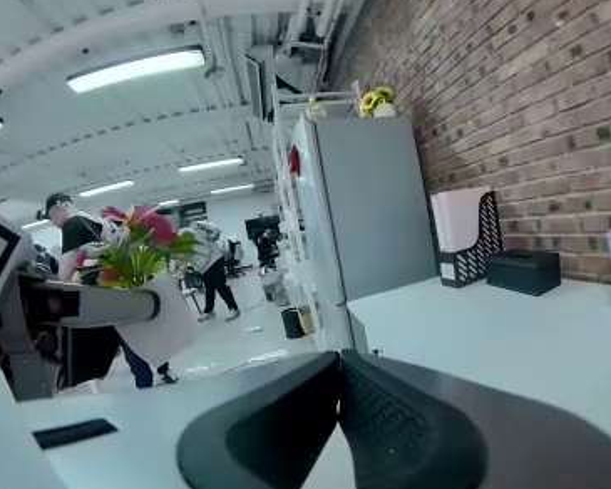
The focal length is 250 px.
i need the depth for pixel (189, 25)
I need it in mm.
Close to 1725mm.
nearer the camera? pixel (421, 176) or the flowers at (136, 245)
The nearer one is the flowers at (136, 245).
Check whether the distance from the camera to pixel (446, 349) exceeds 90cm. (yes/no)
no
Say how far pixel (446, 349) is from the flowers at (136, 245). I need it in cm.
Approximately 54.7cm.
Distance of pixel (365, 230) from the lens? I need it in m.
1.080m or so.
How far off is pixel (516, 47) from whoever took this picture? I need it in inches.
Around 19.2in.
